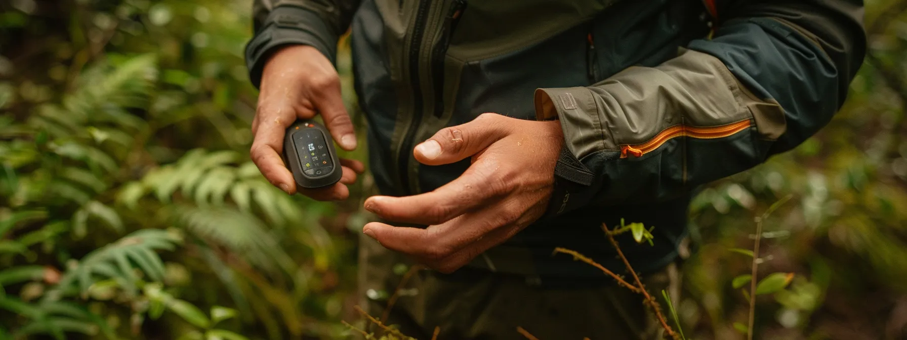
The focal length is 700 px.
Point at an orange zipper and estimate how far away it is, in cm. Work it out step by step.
Location: (681, 133)
Endpoints: (620, 150), (751, 122)
Apparent size = √((751 − 620)² + (150 − 122)²) = 134 px
True size ≈ 10.6 cm
Distance from the camera = focal length × true size / apparent size = 700 × 10.6 / 134 = 55.4 cm
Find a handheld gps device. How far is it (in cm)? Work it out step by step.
Location: (311, 155)
Endpoints: (296, 121), (325, 186)
Apparent size = √((325 − 296)² + (186 − 121)²) = 71 px
True size ≈ 6.5 cm
Distance from the camera = focal length × true size / apparent size = 700 × 6.5 / 71 = 64.1 cm
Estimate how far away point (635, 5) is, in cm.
60.2
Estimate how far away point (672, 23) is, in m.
0.631
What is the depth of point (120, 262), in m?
0.856
